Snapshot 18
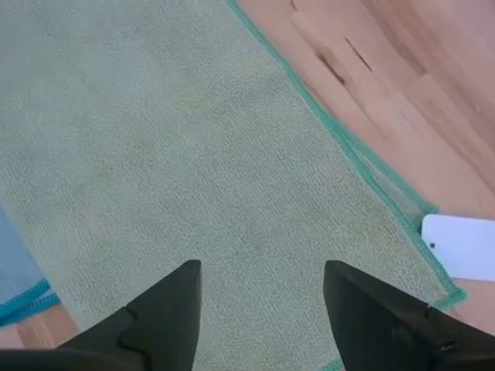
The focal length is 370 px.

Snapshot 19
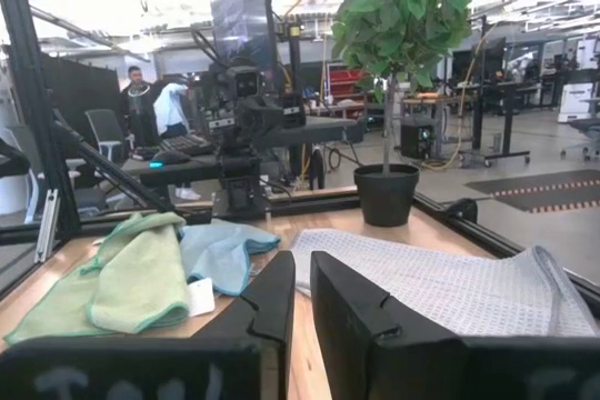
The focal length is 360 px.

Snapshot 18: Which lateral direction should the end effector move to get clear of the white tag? left
